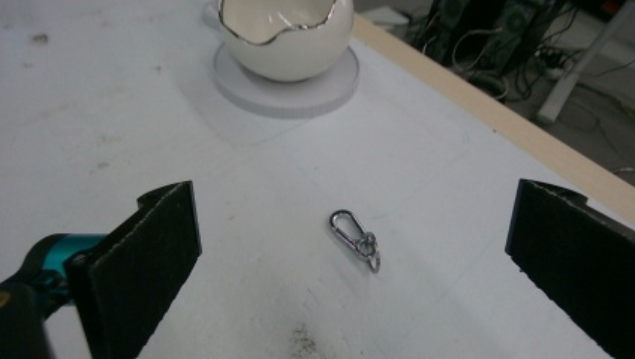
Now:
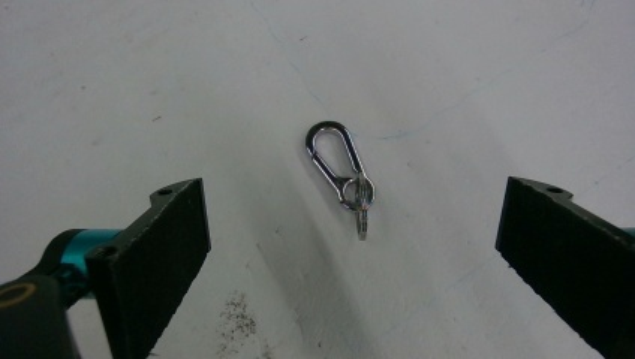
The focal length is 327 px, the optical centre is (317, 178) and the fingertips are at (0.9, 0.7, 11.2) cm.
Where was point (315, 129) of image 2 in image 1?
[334, 215]
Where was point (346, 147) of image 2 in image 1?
[354, 224]
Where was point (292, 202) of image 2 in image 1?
[326, 259]
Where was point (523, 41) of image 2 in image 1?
[438, 161]
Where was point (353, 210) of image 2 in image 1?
[366, 258]
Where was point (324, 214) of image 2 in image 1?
[347, 265]
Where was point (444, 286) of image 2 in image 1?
[432, 302]
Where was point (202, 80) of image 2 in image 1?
[258, 194]
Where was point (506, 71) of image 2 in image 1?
[434, 177]
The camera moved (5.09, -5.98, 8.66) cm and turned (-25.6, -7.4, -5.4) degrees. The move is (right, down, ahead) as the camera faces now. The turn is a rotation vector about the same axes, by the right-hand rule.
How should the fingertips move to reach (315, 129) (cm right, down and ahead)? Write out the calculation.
Match in image 1: (334, 215)
Lens distortion: small
Without the rotation = (334, 215) rotated by (25.6, 7.4, 5.4) degrees = (383, 68)
Shift in x = 383 - 315 = 68 px
Pixels from centre = 383 - 317 = 66 px
Depth = (focal length * move right - pixels from centre * move ahead) / shift = (327 * 5.09 - 66 * 8.66) / 68 = (1664.43 - 571.56) / 68 = 1092.87 / 68 = 16.1 cm
Right of the camera = (x - centre x) * depth / focal length = (315 - 317) * 16.1 / 327 = -0.1 cm
Down from the camera = (y - centre y) * depth / focal length = (129 - 178) * 16.1 / 327 = -2.4 cm
From the fingertips = (right, down, depth) - fingertips = (-0.1, -2.4, 16.1) - (0.9, 0.7, 11.2) = (-1.0, -3.1, 4.9) cm
Would closing now pinch that exact spot? no
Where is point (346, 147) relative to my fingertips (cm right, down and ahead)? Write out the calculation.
Match in image 1: (354, 224)
Lens distortion: small
Without the rotation = (354, 224) rotated by (25.6, 7.4, 5.4) degrees = (403, 79)
Shift in y = 79 - 147 = -68 px
Pixels from centre = 79 - 178 = -99 px
Depth = (focal length * move down - pixels from centre * move ahead) / shift = (327 * (-5.98) - (-99) * 8.66) / (-68) = (-1955.46 - (-857.34)) / (-68) = -1098.12 / (-68) = 16.1 cm
Right of the camera = (x - centre x) * depth / focal length = (346 - 317) * 16.1 / 327 = 1.4 cm
Down from the camera = (y - centre y) * depth / focal length = (147 - 178) * 16.1 / 327 = -1.5 cm
From the fingertips = (right, down, depth) - fingertips = (1.4, -1.5, 16.1) - (0.9, 0.7, 11.2) = (0.5, -2.2, 4.9) cm
Would closing now pinch that exact spot? no
